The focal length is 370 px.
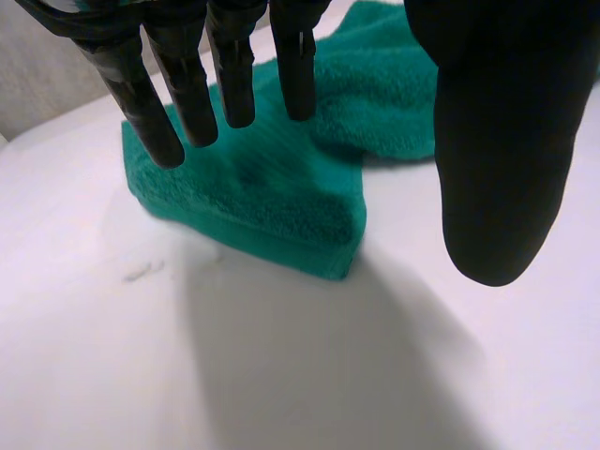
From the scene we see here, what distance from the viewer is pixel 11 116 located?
0.637 meters

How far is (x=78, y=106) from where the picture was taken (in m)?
0.659

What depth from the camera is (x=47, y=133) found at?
22.73 inches

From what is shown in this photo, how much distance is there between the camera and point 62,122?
0.603 metres

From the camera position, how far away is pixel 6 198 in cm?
40.6

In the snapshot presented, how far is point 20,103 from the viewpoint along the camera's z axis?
2.071 ft

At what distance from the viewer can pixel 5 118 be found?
634 millimetres

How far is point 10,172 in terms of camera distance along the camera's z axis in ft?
1.554

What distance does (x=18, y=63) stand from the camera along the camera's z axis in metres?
0.602
